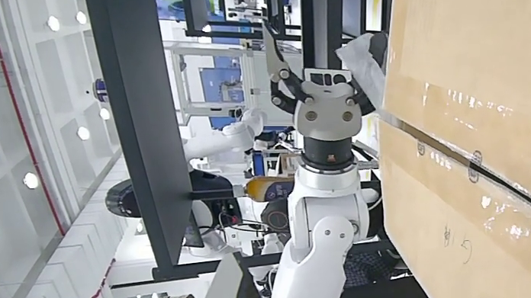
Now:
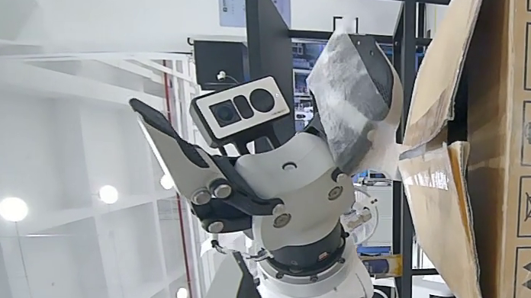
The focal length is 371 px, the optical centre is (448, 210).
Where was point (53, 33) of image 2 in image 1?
out of view
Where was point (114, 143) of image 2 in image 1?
out of view
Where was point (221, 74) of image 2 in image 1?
out of view
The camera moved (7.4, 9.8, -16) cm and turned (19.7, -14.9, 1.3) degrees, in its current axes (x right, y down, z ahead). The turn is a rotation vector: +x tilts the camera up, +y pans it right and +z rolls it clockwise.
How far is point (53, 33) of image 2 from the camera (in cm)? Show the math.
Match in image 1: out of view, so can't triangulate
Depth: about 321.9 cm
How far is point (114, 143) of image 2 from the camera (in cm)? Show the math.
Match in image 1: out of view, so can't triangulate
Depth: about 431.6 cm
